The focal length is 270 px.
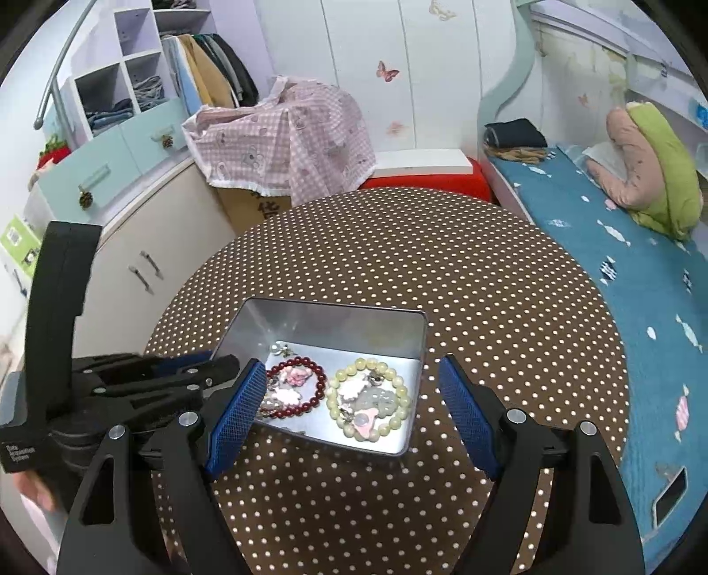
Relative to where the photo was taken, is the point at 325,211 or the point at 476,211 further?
the point at 325,211

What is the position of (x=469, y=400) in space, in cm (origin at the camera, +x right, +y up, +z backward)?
(4.2, -3.7, -8.4)

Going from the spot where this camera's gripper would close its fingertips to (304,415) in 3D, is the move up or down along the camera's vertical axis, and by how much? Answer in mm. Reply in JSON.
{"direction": "down", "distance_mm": 62}

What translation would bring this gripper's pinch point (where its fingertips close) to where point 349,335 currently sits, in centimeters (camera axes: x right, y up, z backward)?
(-0.1, 0.3, -8.9)

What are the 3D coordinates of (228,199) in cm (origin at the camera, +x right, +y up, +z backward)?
(-51.7, 40.9, -105.2)

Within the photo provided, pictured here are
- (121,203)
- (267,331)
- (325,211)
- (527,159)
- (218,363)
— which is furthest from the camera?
(527,159)

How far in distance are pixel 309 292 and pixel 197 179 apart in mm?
950

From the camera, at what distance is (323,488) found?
0.16m

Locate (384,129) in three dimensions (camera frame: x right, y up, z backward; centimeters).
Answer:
(20.8, 95.7, -137.8)

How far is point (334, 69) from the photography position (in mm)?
1130

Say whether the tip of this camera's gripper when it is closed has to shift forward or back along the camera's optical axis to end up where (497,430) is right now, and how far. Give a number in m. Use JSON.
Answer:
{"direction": "back", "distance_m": 0.062}

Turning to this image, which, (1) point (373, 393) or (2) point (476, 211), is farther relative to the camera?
(2) point (476, 211)

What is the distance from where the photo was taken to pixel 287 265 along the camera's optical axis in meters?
0.35

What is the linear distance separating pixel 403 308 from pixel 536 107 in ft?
5.52

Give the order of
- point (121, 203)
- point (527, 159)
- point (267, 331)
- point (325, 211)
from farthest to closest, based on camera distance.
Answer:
point (527, 159)
point (121, 203)
point (325, 211)
point (267, 331)

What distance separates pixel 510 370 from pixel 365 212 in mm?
299

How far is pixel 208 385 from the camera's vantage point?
0.14 meters

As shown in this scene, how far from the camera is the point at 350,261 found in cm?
32.8

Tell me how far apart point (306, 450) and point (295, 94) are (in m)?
1.48

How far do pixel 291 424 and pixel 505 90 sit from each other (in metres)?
1.73

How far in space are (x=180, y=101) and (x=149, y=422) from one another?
133.1 cm

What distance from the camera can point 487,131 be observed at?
111.7 cm

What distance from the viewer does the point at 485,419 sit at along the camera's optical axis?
7.2 centimetres

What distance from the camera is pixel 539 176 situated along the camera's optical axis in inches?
37.66

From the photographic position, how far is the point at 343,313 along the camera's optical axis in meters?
0.20

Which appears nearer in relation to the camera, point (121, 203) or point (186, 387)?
point (186, 387)

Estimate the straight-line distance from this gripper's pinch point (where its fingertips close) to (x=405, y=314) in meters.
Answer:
0.07
